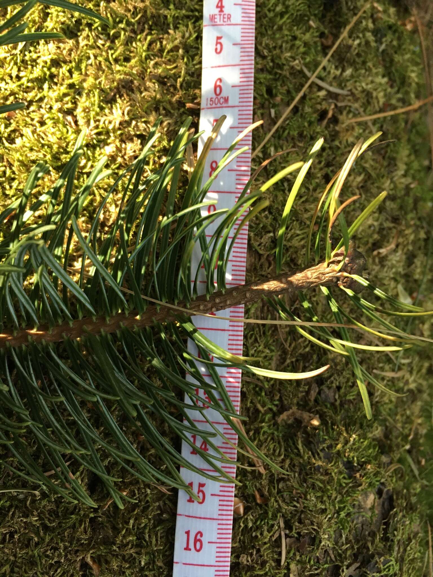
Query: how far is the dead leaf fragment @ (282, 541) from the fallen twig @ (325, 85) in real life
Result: approximately 4.0in
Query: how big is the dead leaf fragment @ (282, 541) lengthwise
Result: approximately 0.4in
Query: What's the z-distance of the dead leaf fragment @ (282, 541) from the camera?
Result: approximately 5.5in
